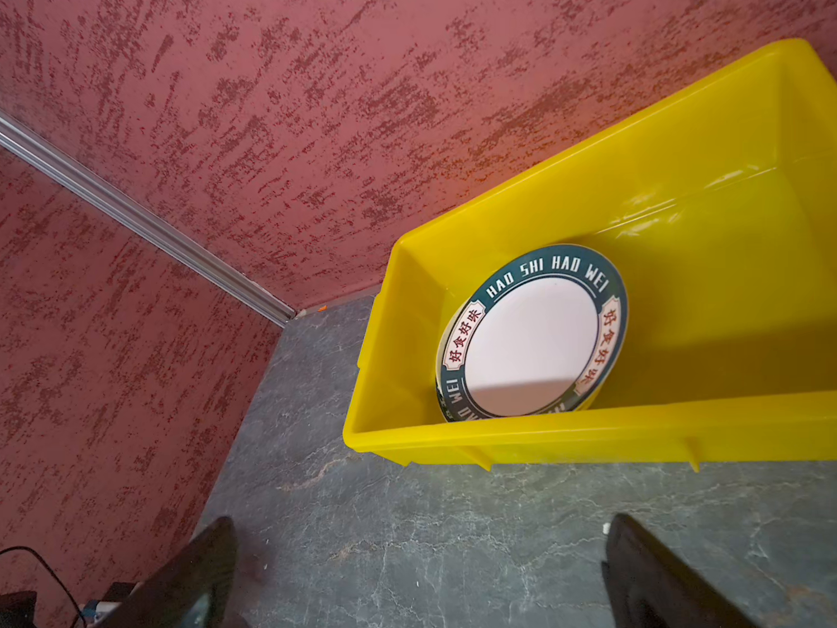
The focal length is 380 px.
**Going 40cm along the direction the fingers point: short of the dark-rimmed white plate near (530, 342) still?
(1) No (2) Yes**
1

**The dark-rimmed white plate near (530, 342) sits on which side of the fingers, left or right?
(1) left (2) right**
2

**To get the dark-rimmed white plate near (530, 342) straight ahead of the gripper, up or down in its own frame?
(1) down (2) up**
1

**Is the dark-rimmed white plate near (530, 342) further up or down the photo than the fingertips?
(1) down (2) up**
2

